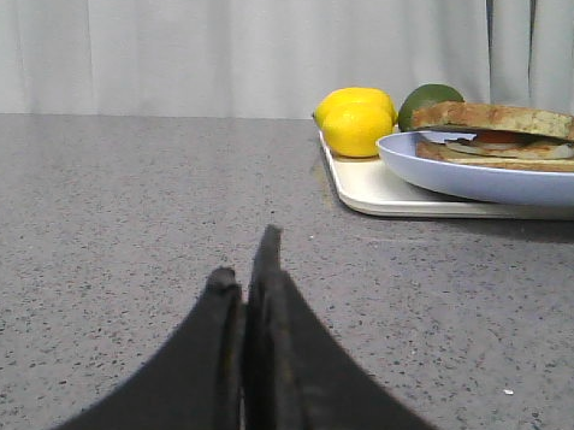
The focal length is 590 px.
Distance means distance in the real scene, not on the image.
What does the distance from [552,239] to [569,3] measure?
45.5 cm

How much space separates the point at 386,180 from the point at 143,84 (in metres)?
0.378

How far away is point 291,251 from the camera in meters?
0.396

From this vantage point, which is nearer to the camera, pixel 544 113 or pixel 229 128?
pixel 544 113

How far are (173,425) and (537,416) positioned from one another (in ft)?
0.767

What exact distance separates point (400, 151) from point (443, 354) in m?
0.291

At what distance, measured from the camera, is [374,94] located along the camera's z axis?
0.636 meters

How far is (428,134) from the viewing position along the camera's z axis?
576 mm

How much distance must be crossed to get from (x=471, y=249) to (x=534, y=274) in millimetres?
43

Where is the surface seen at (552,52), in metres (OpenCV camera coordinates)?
(0.340, -0.209, 0.768)

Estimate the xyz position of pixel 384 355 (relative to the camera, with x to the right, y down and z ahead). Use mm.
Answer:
(46, 67, 291)

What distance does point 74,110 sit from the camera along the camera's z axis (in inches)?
30.24

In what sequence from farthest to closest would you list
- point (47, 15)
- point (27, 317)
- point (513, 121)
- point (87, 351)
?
point (47, 15), point (513, 121), point (27, 317), point (87, 351)

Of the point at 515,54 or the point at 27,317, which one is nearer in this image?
the point at 27,317

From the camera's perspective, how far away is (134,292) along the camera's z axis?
340 millimetres

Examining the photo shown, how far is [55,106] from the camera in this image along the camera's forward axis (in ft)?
2.510

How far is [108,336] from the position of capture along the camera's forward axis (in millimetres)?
299

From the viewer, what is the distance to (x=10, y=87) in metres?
0.754

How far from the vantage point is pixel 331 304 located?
333mm

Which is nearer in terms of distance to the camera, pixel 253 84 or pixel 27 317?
pixel 27 317

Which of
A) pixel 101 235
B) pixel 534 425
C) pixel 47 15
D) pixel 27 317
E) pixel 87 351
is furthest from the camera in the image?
pixel 47 15

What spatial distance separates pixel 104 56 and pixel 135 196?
1.090 feet

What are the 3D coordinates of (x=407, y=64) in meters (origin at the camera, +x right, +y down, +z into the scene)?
(0.157, -0.196, 0.769)
